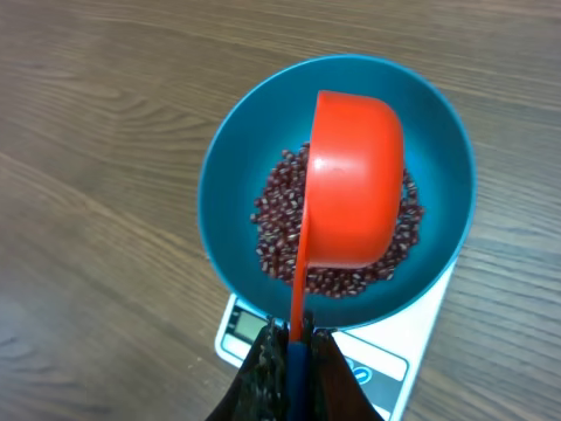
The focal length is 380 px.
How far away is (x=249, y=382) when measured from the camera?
0.065m

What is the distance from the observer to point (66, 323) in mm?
395

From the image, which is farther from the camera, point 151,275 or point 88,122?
point 88,122

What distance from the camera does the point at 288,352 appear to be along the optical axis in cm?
8.1

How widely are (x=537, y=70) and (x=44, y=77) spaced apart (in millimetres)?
554

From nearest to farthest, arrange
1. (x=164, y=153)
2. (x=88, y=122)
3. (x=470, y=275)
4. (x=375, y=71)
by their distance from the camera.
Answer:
(x=375, y=71) → (x=470, y=275) → (x=164, y=153) → (x=88, y=122)

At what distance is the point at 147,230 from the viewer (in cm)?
38.6

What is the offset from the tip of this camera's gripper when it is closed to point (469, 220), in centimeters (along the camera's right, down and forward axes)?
(9.0, -2.9, 9.1)

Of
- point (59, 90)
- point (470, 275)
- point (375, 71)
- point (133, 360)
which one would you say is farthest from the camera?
point (59, 90)

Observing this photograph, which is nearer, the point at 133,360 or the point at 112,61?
the point at 133,360

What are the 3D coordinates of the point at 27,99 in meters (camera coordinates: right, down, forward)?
(-0.323, -0.142, 0.504)

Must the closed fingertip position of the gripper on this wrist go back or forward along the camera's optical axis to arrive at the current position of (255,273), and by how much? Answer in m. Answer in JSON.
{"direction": "forward", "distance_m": 0.158}

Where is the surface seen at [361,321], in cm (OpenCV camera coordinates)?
(4.4, 5.9, 20.2)

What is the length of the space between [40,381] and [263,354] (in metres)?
0.415

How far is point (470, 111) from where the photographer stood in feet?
0.984

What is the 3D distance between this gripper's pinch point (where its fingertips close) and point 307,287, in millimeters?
164

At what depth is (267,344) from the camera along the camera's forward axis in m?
0.080

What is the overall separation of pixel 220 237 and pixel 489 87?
0.811 feet

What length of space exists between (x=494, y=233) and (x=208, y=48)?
1.115ft

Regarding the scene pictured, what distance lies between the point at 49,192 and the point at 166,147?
158mm

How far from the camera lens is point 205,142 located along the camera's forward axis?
1.273ft

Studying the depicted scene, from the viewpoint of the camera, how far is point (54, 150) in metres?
0.464

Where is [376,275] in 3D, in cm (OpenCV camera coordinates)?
(6.5, 4.3, 24.9)

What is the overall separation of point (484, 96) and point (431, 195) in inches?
4.63

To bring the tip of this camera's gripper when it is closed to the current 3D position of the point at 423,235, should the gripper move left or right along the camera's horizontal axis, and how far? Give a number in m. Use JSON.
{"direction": "right", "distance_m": 0.089}

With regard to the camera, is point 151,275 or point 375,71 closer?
point 375,71

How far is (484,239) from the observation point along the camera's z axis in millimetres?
274
